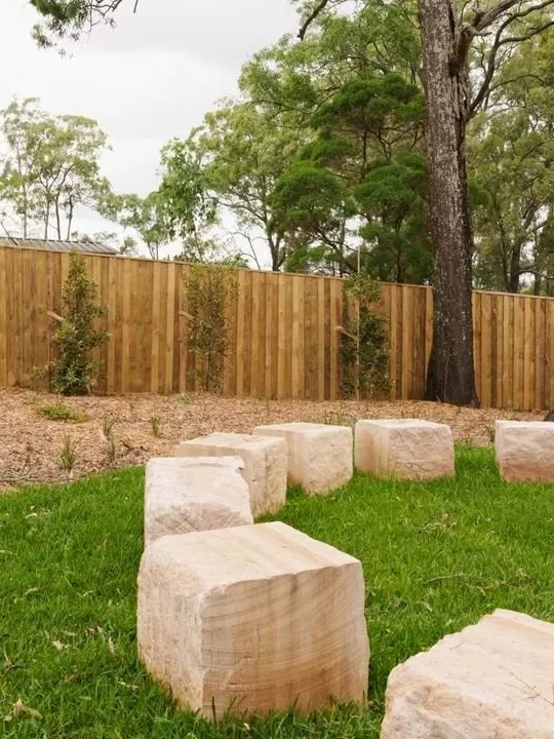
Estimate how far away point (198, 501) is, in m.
2.529
